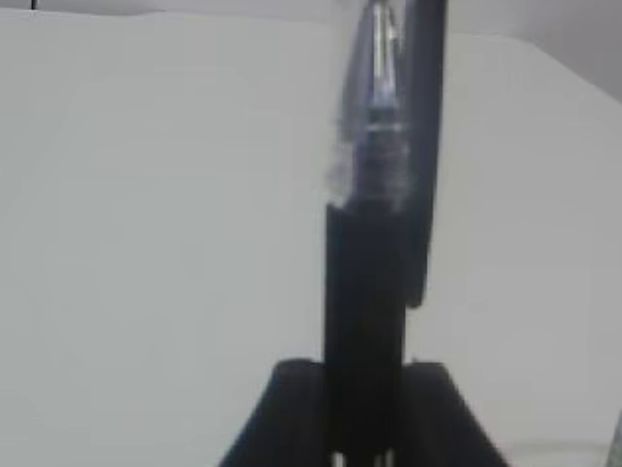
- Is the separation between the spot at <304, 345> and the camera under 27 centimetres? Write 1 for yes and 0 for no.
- 0
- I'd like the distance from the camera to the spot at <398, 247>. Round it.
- 11 centimetres
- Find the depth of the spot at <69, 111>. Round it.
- 66 centimetres
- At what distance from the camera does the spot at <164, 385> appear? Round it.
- 44 centimetres
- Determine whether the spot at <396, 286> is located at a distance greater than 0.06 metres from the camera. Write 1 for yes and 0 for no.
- 1
